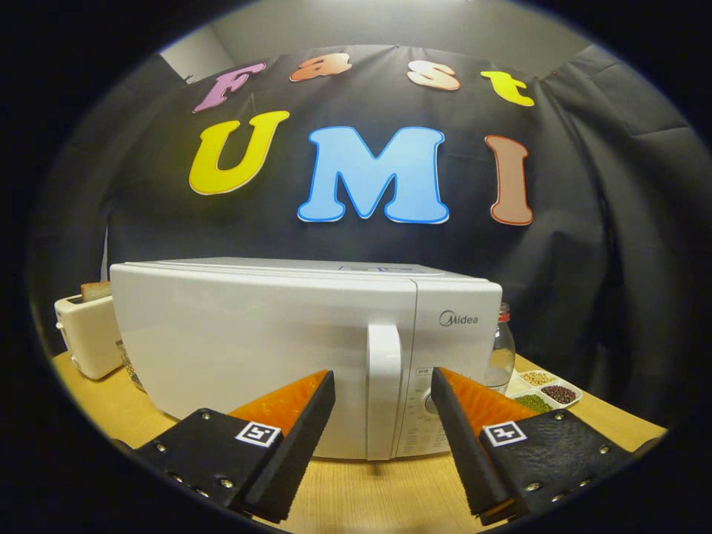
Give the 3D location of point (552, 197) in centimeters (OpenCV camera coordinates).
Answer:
(53.2, -23.3, 48.5)

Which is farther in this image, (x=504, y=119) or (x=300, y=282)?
(x=504, y=119)

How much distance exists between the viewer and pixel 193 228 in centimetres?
55.0

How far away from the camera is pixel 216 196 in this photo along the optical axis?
54.4cm

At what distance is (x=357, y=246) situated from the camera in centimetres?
52.2

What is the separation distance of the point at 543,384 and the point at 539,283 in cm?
32.2

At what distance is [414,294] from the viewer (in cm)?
15.6

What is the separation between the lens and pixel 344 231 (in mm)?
524

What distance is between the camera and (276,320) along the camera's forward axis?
6.68 inches

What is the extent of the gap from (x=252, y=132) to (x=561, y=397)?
38.51 inches

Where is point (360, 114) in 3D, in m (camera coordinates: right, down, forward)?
(-0.003, -0.465, 0.526)

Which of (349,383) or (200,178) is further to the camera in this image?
(200,178)

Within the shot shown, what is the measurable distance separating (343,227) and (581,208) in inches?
26.44

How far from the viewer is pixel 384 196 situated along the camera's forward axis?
1.685ft

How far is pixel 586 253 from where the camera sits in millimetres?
441

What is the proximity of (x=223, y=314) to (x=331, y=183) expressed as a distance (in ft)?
1.436

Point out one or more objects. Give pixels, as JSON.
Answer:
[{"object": "wooden table", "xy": [380, 492]}]

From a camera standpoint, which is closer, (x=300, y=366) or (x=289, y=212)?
(x=300, y=366)
